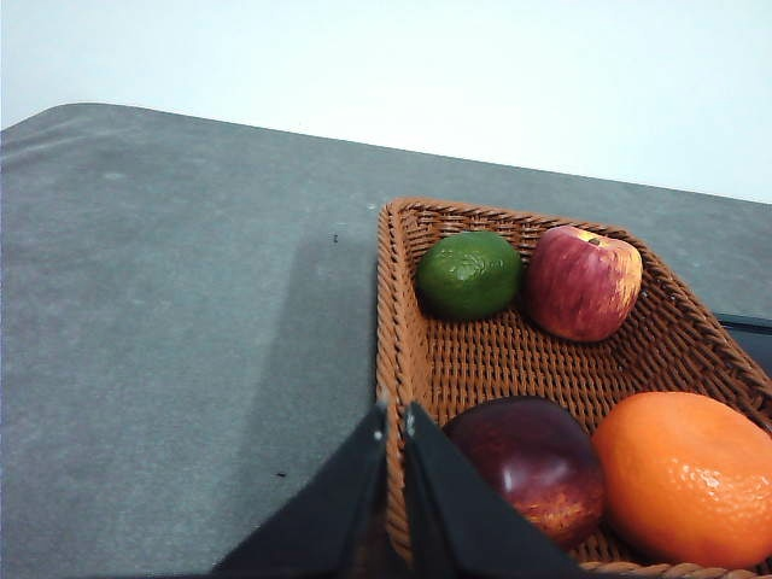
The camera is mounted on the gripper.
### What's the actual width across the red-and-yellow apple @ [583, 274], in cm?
6.9

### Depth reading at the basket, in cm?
32.9

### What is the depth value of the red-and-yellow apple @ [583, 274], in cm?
33.6

